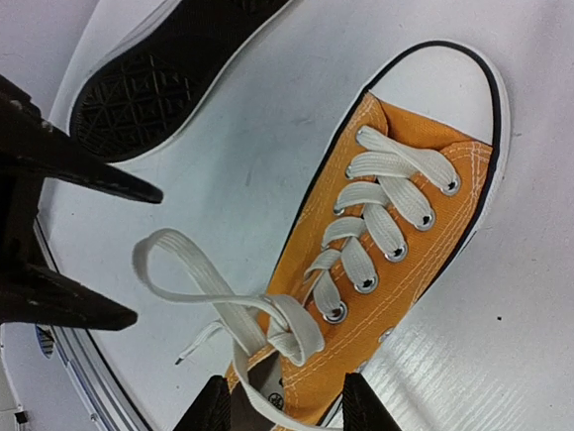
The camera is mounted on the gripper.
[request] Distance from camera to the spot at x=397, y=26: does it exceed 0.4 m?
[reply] No.
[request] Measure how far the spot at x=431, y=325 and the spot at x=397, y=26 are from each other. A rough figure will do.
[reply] 18 cm.
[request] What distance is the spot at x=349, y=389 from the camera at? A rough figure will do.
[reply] 8 cm.
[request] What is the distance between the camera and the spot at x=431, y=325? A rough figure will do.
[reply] 16 cm.
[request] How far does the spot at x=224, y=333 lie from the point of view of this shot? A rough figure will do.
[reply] 24 cm.
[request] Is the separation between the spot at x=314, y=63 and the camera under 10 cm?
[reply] No.
